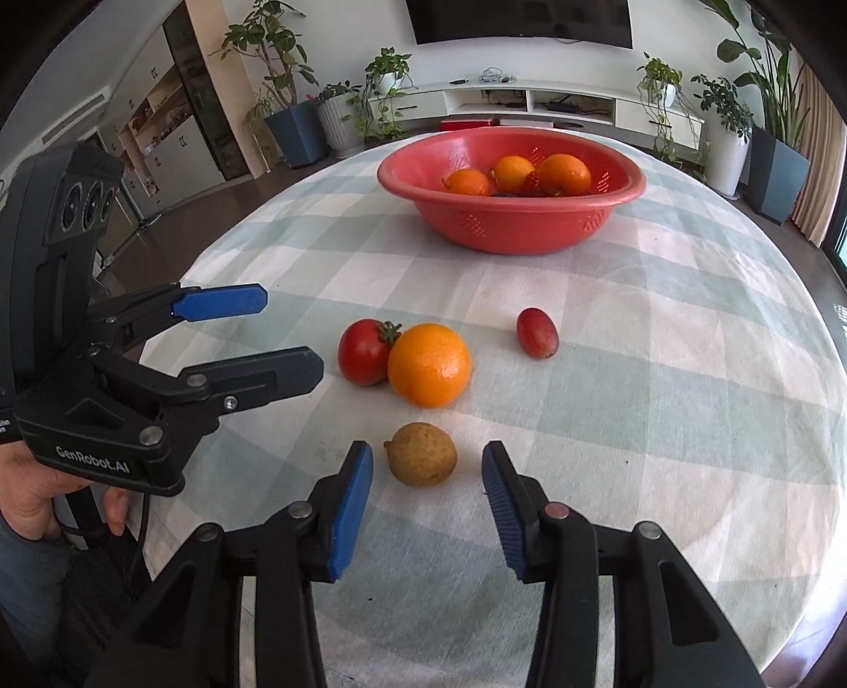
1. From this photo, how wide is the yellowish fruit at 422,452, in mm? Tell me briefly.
The yellowish fruit at 422,452: about 26 mm.
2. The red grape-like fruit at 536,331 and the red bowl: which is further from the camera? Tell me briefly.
Farther: the red bowl
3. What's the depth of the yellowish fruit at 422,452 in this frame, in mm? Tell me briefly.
About 116 mm.
